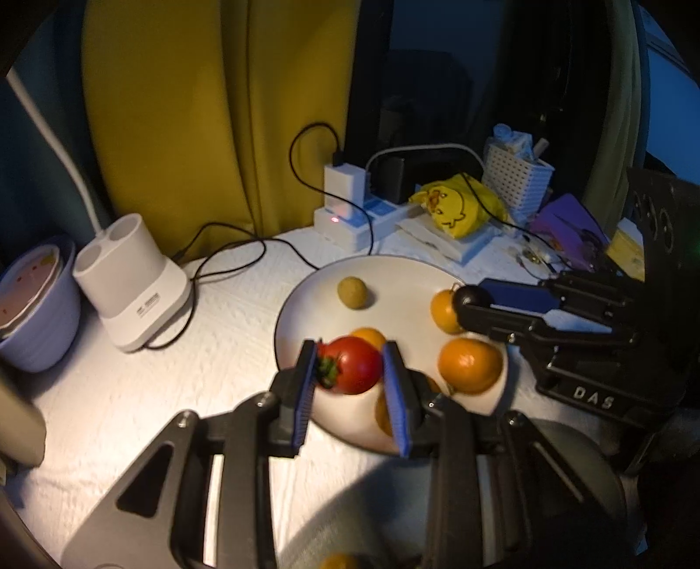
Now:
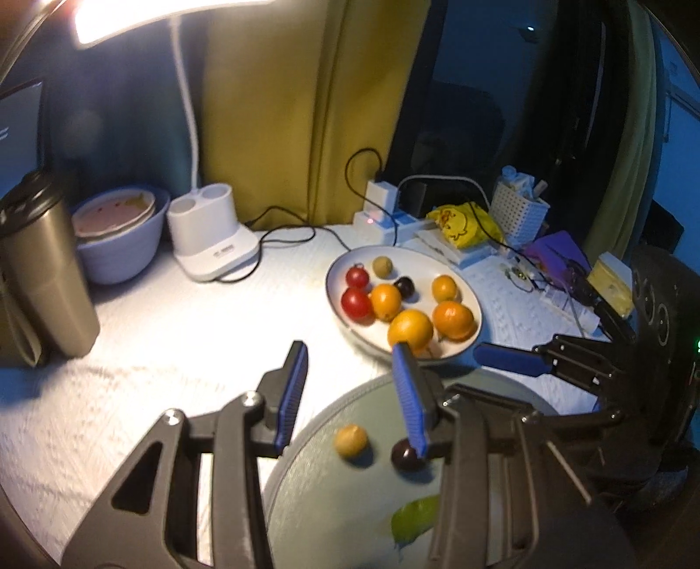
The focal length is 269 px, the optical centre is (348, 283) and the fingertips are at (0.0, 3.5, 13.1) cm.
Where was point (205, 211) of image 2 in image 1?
[114, 258]
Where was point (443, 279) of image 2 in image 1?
[447, 297]
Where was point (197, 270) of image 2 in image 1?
[120, 339]
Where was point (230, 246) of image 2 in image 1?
[154, 295]
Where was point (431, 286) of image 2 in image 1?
[429, 309]
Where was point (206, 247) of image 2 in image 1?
[127, 304]
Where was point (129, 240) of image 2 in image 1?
[42, 318]
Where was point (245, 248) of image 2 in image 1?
[173, 294]
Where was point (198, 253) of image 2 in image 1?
[120, 312]
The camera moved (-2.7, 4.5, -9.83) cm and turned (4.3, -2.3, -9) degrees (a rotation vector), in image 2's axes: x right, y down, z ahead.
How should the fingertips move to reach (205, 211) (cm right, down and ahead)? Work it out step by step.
In image 1: (114, 258)
Lens distortion: too large to triangulate
Estimated depth ≈ 27.7 cm
Right of the camera ≈ -16.8 cm
Down from the camera ≈ -8.4 cm
Offset = (right, down, depth) - fingertips = (-16.8, -8.4, 27.7) - (0.0, 3.5, 13.1) = (-16.8, -11.9, 14.6) cm
Would the fingertips close on that exact spot? no
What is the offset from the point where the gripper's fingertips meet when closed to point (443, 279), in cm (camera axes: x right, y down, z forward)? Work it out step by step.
In image 1: (447, 297)
Lens distortion: small
With the camera's turn undone = (447, 297) rotated by (-4.3, 2.3, 9) degrees = (455, 334)
Disparity in y = 334 - 279 = 55 px
Pixels from centre = 334 - 283 = 51 px
Depth = (focal length × move down - pixels from centre × move ahead) / disparity = (269 × 4.5 - 51 × (-9.83)) / 55 = (1210.5 - (-501.33)) / 55 = 1711.83 / 55 = 31.1 cm
Right of the camera ≈ 11.5 cm
Down from the camera ≈ -0.5 cm
Offset = (right, down, depth) - fingertips = (11.5, -0.5, 31.1) - (0.0, 3.5, 13.1) = (11.5, -4.0, 18.0) cm
Would the fingertips close on that exact spot? no
